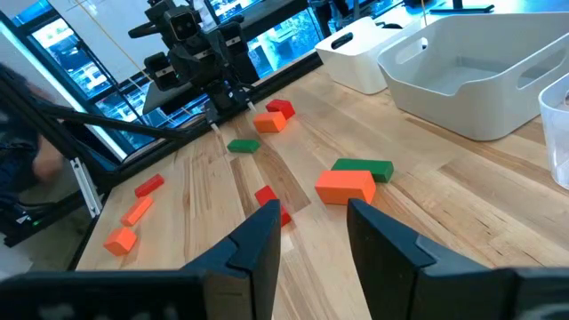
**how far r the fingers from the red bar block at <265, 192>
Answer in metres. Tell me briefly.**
It's 0.298 m.

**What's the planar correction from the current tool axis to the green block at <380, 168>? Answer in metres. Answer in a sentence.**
The gripper should go 0.097 m to the right and 0.072 m down.

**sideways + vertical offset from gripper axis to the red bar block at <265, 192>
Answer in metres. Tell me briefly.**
It's 0.043 m to the left and 0.126 m down.

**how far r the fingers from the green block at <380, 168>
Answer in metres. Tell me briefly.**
It's 0.251 m.

